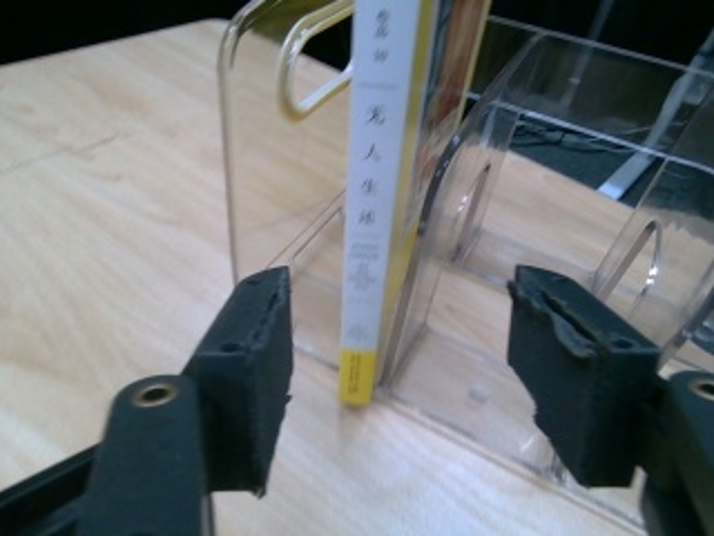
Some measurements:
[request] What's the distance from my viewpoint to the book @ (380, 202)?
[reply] ~143 mm
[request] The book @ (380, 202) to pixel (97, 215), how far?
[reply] ~221 mm
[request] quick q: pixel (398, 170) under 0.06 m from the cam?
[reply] Nope
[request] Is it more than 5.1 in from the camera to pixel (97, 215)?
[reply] Yep
